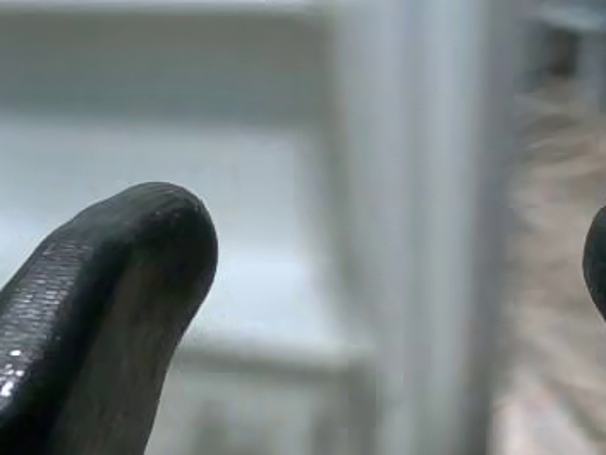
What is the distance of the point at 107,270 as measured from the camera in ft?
0.242

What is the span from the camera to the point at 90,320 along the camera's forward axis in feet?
0.226

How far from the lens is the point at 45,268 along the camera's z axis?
2.91 inches

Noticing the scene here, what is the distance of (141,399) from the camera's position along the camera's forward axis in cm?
8.0

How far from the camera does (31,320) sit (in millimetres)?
65

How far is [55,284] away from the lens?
7.0 centimetres
